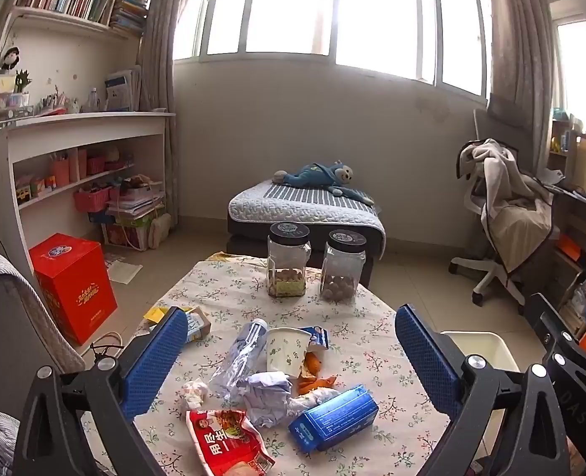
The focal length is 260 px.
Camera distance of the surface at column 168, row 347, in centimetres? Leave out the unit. 9.2
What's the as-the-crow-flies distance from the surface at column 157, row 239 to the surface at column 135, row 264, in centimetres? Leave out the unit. 21.4
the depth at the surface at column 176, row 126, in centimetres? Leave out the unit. 133.8
